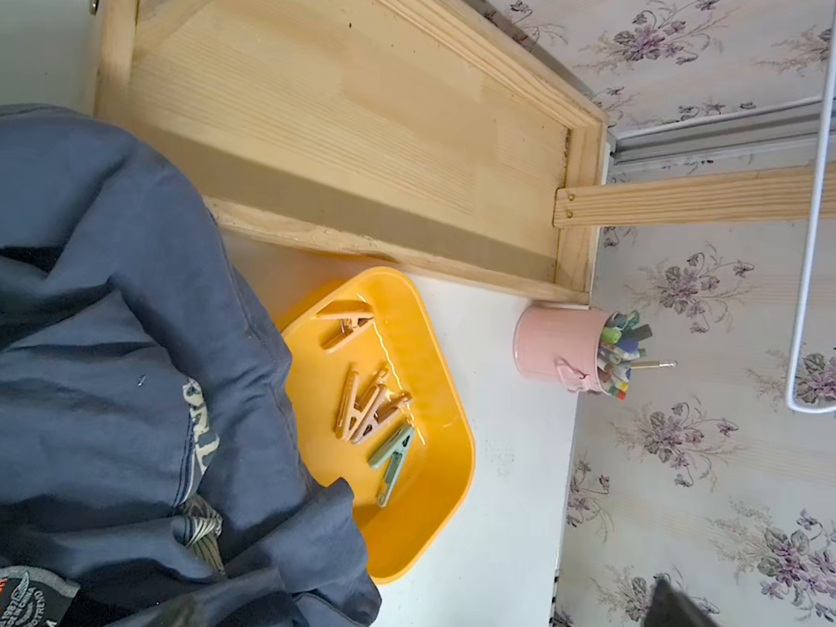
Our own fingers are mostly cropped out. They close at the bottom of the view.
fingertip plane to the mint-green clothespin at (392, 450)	344 mm
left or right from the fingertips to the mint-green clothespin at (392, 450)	left
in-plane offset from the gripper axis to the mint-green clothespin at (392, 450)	38 mm left; 244 mm down
